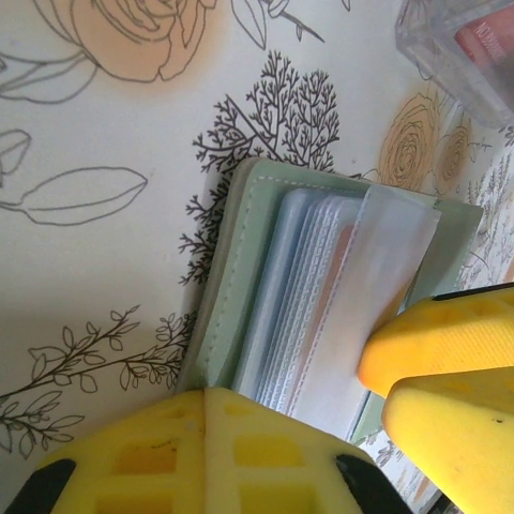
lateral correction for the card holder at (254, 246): 0.4 inches to the right.
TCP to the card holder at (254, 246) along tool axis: 0.3 inches.
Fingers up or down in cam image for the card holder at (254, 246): Up.
